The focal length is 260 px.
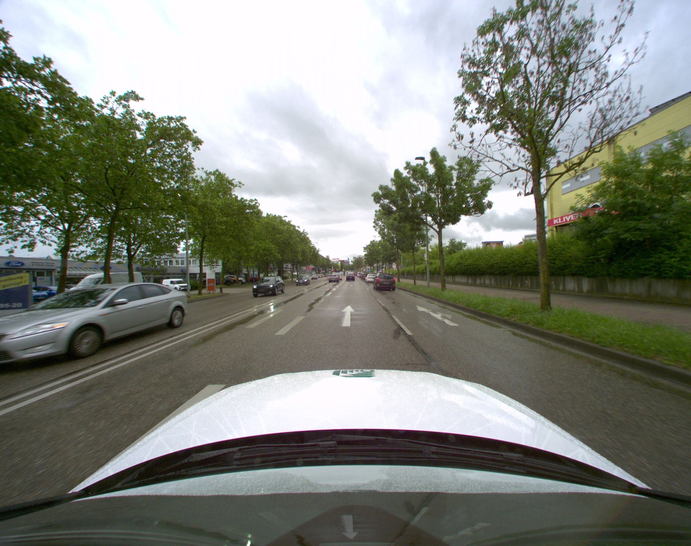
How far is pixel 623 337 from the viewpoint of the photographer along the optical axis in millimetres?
4827

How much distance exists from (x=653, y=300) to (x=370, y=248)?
40828mm

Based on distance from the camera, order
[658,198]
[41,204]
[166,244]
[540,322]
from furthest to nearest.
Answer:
[166,244], [41,204], [658,198], [540,322]

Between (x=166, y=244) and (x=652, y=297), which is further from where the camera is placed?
(x=166, y=244)

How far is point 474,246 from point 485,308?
742 inches

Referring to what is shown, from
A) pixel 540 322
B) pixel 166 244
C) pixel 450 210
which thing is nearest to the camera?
pixel 540 322

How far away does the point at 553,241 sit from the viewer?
47.8 feet

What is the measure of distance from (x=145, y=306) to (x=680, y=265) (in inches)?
654

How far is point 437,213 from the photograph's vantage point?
617 inches

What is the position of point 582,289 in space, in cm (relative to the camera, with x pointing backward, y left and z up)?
(-1280, -1150, -90)

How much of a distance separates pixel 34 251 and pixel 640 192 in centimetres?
3462

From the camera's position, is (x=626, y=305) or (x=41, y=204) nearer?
(x=626, y=305)

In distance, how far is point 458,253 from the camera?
88.7 feet

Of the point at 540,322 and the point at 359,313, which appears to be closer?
the point at 540,322

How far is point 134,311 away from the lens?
6431 millimetres

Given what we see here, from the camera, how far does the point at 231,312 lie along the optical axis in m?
11.1

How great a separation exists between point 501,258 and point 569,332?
574 inches

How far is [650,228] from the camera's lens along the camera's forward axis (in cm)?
911

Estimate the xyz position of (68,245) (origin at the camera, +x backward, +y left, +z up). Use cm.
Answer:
(-2045, 2226, 200)

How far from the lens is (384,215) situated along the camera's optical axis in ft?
58.1

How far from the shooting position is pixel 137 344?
616 centimetres

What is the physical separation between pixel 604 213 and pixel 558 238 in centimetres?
415

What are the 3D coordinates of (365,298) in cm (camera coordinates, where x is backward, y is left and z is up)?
(-1562, -94, -164)
